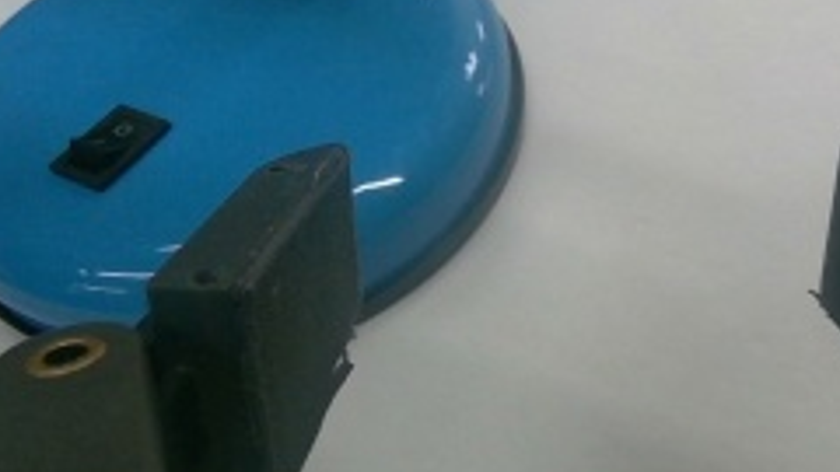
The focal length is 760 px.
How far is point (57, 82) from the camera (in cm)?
17.8
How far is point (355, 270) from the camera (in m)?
0.103
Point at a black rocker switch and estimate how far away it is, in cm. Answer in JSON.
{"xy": [103, 152], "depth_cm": 16.0}
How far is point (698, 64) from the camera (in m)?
0.206
